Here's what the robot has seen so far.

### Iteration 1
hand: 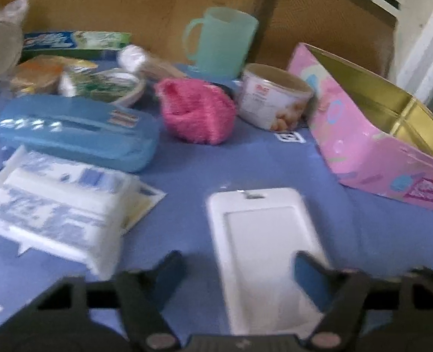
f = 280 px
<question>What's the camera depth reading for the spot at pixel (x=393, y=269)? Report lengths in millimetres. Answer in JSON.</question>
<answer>{"answer_mm": 191}</answer>
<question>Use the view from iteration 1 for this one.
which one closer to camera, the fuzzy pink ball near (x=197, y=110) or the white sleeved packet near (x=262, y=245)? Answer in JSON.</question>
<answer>{"answer": "white sleeved packet"}</answer>

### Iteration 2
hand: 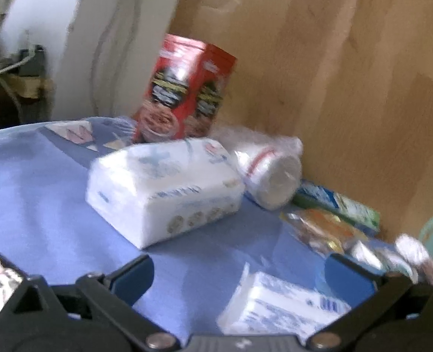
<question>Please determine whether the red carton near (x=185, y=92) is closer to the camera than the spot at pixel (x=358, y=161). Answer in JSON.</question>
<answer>{"answer": true}</answer>
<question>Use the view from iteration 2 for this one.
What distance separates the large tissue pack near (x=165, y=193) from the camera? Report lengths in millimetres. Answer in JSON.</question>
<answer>{"answer_mm": 222}</answer>
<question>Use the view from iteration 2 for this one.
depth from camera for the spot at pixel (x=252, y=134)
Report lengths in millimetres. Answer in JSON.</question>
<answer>{"answer_mm": 428}</answer>
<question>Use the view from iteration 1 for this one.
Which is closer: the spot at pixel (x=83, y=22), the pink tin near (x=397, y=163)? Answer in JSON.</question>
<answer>{"answer": "pink tin near (x=397, y=163)"}</answer>
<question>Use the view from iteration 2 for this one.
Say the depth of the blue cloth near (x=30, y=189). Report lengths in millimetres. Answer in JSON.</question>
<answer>{"answer_mm": 227}</answer>
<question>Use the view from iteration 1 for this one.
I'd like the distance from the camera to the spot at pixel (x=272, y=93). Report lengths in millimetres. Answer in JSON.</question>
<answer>{"answer_mm": 278}</answer>
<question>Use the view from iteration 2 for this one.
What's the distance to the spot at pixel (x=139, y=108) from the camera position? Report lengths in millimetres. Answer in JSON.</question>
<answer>{"answer_mm": 596}</answer>
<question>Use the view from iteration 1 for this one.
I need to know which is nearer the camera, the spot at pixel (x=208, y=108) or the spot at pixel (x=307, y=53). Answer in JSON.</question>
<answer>{"answer": "spot at pixel (x=208, y=108)"}</answer>
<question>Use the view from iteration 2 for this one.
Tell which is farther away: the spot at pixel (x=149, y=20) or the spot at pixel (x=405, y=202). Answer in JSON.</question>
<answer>{"answer": "spot at pixel (x=149, y=20)"}</answer>
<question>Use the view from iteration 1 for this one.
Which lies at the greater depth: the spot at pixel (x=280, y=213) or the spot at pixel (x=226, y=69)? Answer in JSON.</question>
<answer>{"answer": "spot at pixel (x=226, y=69)"}</answer>
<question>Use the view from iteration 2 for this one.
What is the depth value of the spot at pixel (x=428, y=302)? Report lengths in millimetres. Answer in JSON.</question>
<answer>{"answer_mm": 60}</answer>
